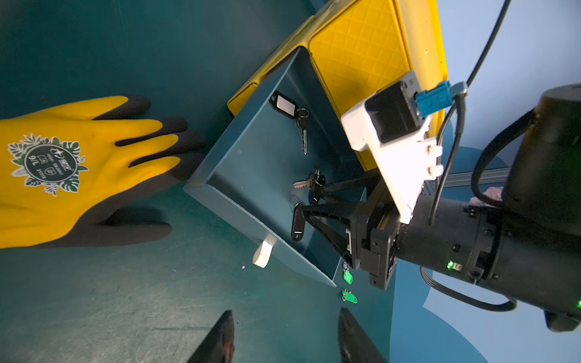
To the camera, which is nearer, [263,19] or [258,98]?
[258,98]

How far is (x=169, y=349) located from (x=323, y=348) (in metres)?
0.313

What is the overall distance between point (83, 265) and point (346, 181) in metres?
0.254

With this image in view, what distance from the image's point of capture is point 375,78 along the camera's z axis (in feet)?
0.605

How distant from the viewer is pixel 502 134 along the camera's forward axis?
12.5 centimetres

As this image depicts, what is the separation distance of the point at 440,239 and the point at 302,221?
13.1cm

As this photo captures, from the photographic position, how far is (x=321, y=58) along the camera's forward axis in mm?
186

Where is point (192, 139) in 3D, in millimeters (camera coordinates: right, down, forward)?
(-102, -54, 221)

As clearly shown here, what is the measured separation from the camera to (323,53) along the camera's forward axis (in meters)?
0.182

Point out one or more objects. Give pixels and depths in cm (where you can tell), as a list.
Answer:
- drawer (239, 216)
- table (126, 298): 20.1 cm

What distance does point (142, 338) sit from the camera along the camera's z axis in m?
0.209

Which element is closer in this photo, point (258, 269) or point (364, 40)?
point (364, 40)

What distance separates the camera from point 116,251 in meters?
0.198

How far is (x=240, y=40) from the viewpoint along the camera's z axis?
310 millimetres

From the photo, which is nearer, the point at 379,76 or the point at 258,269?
the point at 379,76

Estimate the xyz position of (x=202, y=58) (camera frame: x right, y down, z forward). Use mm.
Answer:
(-111, -166, 267)

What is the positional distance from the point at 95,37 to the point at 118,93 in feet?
0.162

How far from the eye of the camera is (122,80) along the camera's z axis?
20.8 cm
